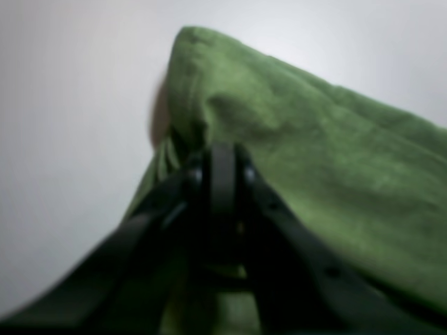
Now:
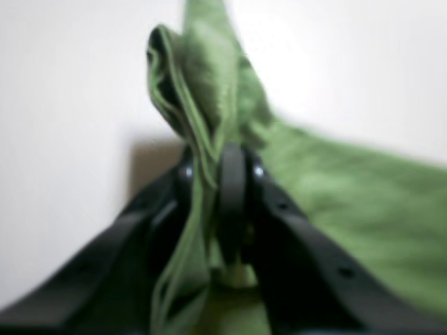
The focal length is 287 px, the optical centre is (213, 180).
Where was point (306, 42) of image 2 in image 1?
out of view
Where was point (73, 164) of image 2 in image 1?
[147, 74]
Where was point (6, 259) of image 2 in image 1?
[66, 162]
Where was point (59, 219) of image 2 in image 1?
[125, 130]
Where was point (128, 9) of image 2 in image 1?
out of view
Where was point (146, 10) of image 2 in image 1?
out of view
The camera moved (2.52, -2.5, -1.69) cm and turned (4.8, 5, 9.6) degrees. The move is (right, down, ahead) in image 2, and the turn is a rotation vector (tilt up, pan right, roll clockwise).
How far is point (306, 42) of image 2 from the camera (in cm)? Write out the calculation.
Match in image 1: out of view, so can't triangulate
Depth by eye ≈ 19.9 cm
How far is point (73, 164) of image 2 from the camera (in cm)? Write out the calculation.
Match in image 1: (147, 74)
Lens distortion: small
Without the rotation = (147, 74) rotated by (-4.8, -5, -9.6) degrees = (107, 113)
Disparity in y = 113 − 164 = -51 px
Pixels from centre = 113 − 180 = -67 px
Depth = (focal length × move down − pixels from centre × move ahead) / disparity = (287 × (-2.5) − (-67) × (-1.69)) / (-51) = (-717.5 − 113.23) / (-51) = -830.73 / (-51) = 16.3 cm
